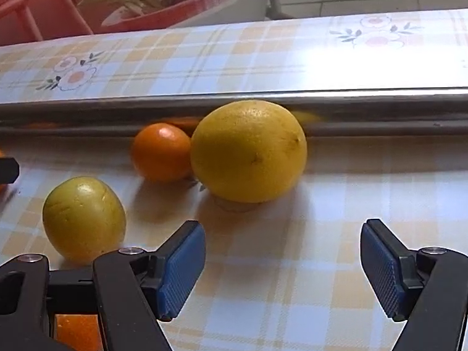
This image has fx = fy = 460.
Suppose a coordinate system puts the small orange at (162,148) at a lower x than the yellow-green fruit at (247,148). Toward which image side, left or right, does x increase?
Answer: Right
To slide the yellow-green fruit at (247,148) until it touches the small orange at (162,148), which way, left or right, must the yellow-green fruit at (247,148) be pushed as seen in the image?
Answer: Left
